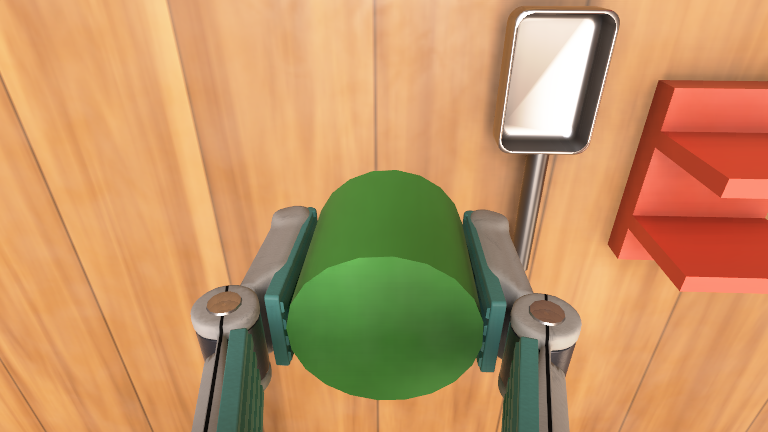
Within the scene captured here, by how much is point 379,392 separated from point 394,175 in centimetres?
6.1

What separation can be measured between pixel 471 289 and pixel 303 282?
39 mm

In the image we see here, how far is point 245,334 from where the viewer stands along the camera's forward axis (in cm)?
9.4

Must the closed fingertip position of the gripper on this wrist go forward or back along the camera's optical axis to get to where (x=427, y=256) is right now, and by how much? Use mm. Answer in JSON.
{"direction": "back", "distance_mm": 37}

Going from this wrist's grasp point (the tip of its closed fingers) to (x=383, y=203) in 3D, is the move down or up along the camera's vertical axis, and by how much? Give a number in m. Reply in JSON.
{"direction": "up", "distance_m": 0.018}

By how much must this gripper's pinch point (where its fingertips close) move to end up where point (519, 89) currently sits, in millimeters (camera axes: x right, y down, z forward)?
(96, -105, 181)

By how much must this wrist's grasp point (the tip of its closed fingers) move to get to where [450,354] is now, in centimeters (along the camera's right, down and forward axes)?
(1.5, 2.0, -2.5)

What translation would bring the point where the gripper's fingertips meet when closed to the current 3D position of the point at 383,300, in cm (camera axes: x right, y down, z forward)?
(-0.1, 0.5, -3.3)

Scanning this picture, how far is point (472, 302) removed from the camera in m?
0.101

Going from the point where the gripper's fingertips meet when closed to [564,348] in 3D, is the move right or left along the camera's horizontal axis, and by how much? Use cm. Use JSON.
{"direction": "right", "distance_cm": 3.7}

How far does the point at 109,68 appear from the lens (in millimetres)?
324

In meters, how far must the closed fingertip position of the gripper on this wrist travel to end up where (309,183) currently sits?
0.242

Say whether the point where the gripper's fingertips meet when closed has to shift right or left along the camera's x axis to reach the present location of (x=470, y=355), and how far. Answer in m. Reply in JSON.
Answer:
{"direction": "right", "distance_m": 0.020}

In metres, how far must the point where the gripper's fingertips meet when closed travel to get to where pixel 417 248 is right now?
0.036

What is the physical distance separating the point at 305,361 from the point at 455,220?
5.6 cm

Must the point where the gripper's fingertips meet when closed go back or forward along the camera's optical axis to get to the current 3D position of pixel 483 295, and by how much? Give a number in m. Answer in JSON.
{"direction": "back", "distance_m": 0.027}

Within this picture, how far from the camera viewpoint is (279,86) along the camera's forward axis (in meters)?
0.326

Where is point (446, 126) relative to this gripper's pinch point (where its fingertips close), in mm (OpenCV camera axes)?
(46, -83, 200)

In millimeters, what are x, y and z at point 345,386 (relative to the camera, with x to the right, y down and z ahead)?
(-10, 45, 118)

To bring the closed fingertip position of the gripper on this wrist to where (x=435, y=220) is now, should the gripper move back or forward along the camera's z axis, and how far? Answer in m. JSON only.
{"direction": "back", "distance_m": 0.019}
